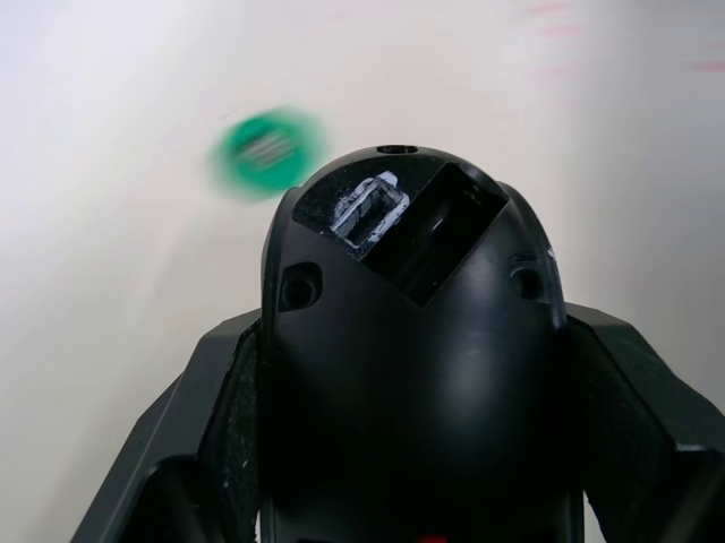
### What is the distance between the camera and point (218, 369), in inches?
2.6

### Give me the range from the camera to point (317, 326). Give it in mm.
74

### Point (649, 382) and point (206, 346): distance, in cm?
6.7

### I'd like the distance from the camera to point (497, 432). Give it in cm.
7.2

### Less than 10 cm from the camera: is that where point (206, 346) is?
yes

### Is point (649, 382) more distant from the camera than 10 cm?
no

